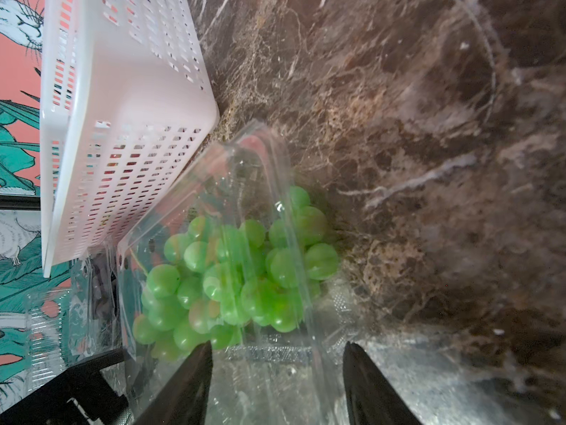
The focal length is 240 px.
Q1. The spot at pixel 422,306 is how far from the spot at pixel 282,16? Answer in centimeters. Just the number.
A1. 19.0

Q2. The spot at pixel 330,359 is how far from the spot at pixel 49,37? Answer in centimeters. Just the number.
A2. 45.1

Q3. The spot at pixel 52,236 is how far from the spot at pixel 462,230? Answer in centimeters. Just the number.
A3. 30.9

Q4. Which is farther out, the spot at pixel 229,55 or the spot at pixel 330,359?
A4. spot at pixel 229,55

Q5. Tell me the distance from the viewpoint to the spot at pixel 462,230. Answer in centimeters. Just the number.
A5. 10.0

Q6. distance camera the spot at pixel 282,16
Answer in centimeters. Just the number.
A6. 17.1

